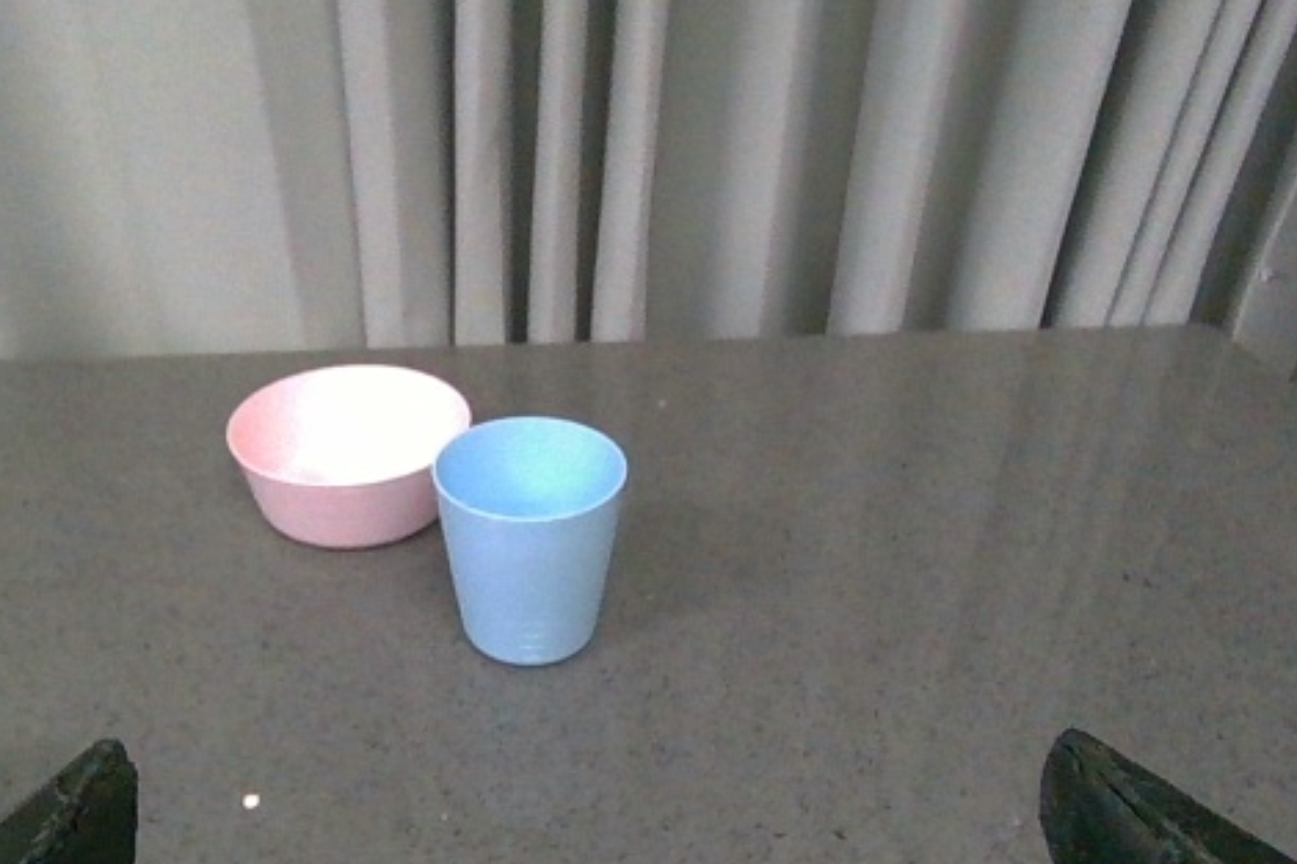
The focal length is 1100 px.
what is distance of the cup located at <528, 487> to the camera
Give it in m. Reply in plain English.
The camera sees the cup located at <528, 487> at a depth of 0.469 m.
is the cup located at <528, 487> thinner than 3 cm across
no
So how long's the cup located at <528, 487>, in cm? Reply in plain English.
The longest side of the cup located at <528, 487> is approximately 10.2 cm.
